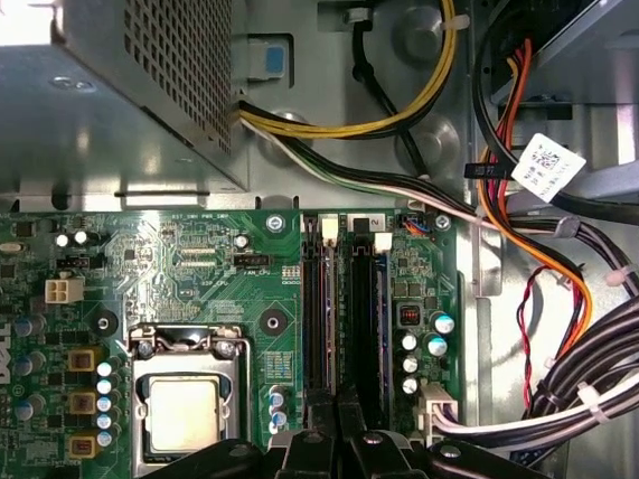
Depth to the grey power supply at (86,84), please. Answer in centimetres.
About 6.6 centimetres.
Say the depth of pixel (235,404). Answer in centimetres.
I'd say 18.7 centimetres.
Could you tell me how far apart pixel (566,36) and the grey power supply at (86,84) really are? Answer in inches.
The distance is about 5.5 inches.
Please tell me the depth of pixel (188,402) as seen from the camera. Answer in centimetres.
The depth is 18.6 centimetres.
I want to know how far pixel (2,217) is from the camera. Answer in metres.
Close to 0.194 metres.
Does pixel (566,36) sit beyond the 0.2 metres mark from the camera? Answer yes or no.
No.
